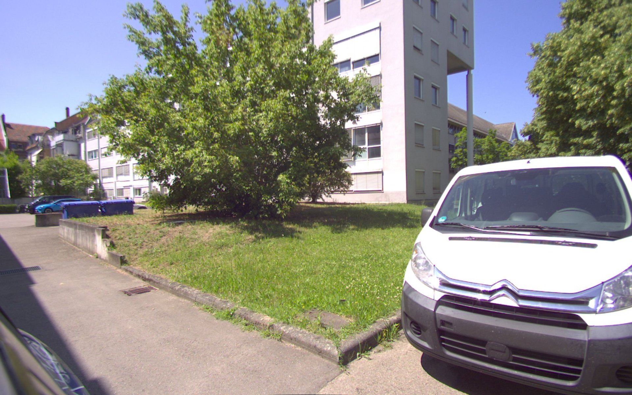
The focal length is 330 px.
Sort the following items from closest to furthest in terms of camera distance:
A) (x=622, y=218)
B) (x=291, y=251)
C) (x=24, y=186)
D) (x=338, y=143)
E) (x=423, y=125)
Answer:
(x=622, y=218) → (x=291, y=251) → (x=338, y=143) → (x=423, y=125) → (x=24, y=186)

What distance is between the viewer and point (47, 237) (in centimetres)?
1539

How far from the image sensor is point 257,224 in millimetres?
10490

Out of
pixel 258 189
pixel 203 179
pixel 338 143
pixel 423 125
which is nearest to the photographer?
pixel 203 179

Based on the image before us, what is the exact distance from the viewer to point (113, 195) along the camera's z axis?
4732 centimetres

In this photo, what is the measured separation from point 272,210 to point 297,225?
3.04 feet

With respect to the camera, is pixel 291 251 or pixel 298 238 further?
pixel 298 238

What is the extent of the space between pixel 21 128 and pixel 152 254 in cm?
9517

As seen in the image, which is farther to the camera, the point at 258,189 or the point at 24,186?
the point at 24,186

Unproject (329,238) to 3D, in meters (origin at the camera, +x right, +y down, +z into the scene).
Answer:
(0.48, 1.08, 8.66)

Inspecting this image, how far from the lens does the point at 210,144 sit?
330 inches

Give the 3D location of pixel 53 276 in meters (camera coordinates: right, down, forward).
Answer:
(-6.02, 1.82, 7.67)

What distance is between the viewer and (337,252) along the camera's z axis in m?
7.54

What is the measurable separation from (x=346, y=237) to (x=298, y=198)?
1692mm

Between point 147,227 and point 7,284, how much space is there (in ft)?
12.8

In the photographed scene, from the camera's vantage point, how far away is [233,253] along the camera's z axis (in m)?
7.72

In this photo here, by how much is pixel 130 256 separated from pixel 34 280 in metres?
1.98

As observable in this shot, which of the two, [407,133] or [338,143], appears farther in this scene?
[407,133]

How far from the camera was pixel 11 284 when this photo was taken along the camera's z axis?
7.08 meters

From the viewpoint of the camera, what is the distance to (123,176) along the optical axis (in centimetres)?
4534

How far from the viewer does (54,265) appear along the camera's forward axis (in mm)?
8928

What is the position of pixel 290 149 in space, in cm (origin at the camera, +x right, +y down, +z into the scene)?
(-58, -129, 925)

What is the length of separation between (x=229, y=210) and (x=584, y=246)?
9.02 m
